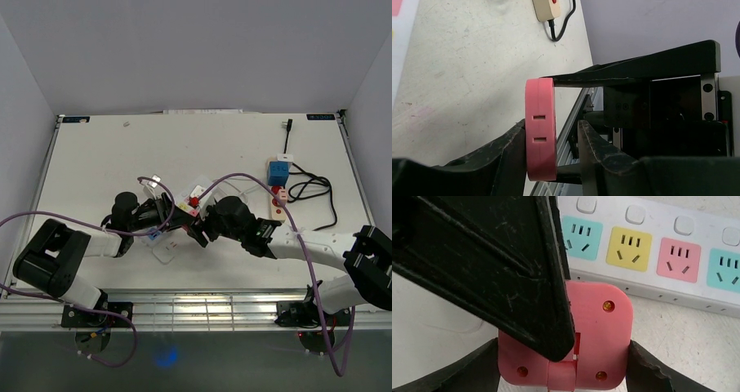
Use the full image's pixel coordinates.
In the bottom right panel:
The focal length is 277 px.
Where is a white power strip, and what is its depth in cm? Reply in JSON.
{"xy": [652, 256], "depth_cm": 22.5}
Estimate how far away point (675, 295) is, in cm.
22.5
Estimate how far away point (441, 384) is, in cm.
8.4
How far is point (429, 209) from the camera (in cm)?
9.2
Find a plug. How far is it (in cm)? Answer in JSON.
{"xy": [600, 332], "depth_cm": 13.3}
